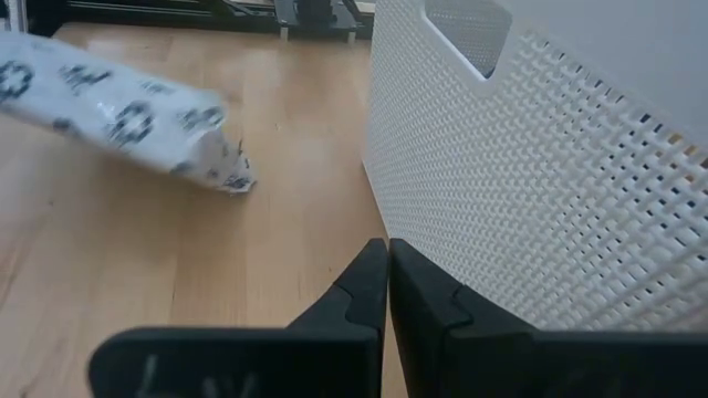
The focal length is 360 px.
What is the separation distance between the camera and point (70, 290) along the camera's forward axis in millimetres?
225

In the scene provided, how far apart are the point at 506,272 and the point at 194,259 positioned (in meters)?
0.206

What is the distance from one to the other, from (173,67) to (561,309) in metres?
0.475

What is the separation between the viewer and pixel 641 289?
0.104 m

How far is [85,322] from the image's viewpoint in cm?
21.2

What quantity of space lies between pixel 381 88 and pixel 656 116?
0.212 metres

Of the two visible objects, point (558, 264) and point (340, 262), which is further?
point (340, 262)

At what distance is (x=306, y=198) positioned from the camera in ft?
1.032

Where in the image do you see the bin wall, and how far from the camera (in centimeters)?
(553, 189), 12.7 centimeters

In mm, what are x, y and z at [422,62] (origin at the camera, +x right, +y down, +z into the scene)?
(42, -83, 215)

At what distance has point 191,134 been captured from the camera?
230 mm

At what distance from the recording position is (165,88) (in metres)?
0.243

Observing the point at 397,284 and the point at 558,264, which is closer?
the point at 397,284

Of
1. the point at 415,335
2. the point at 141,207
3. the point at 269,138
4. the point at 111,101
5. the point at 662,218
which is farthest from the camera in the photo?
the point at 269,138

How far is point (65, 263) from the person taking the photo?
0.237 meters

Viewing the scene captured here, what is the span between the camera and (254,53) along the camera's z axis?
0.496 metres

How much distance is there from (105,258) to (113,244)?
0.038ft

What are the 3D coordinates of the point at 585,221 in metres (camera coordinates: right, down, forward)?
(0.076, 0.007, 0.116)
